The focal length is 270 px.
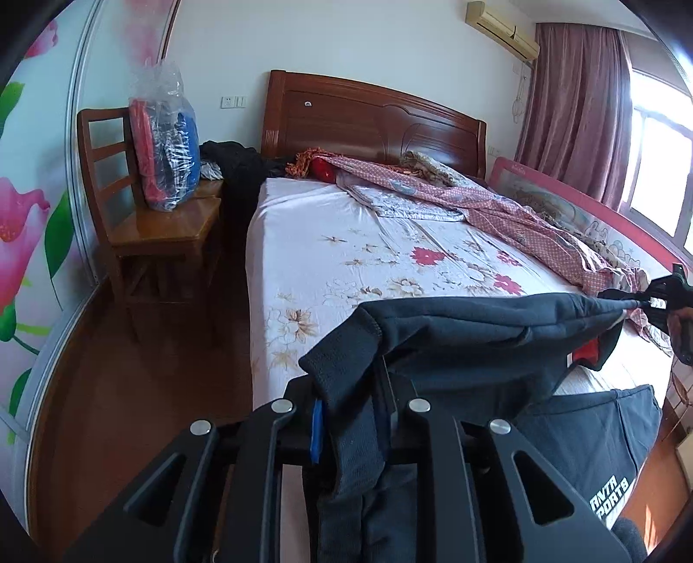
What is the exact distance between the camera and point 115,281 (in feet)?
2.152

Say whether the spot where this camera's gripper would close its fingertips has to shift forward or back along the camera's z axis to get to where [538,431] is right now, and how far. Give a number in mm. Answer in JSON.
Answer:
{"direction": "forward", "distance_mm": 103}

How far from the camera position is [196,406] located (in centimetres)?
73.4

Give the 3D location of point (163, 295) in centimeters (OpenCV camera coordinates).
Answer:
(-65.0, 1.1, 79.6)

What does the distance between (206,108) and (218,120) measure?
130 millimetres

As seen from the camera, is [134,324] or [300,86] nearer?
[134,324]

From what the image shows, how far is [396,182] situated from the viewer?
1.161 metres

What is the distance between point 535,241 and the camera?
87.7cm

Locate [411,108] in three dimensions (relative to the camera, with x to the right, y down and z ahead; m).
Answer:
(0.471, -1.325, 1.572)

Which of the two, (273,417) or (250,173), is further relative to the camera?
(250,173)

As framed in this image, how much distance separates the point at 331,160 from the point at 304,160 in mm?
134

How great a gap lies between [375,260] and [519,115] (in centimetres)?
264.2

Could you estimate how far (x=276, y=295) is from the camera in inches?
17.30

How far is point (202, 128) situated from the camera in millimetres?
1331

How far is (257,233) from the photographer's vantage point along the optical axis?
0.662 meters

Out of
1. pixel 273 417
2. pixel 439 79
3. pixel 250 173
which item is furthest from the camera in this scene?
pixel 439 79

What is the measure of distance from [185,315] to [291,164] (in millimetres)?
871

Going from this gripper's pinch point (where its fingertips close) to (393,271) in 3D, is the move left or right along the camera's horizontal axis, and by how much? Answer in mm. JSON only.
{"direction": "right", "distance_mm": 102}

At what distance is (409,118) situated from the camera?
5.272 feet

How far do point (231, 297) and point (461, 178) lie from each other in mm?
1417

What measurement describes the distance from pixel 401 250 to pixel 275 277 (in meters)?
0.345

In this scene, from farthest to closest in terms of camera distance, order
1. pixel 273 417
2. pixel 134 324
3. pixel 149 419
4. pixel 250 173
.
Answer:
1. pixel 250 173
2. pixel 134 324
3. pixel 149 419
4. pixel 273 417

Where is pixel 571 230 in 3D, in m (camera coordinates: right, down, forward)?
(1.468, -0.400, 1.260)

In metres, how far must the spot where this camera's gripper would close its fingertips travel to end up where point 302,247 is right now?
0.502

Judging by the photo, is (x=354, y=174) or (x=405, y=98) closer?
(x=354, y=174)

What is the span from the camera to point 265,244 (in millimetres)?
591

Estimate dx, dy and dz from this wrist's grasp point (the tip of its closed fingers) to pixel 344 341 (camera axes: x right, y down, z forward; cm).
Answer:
(-0.1, -1.4, -2.2)
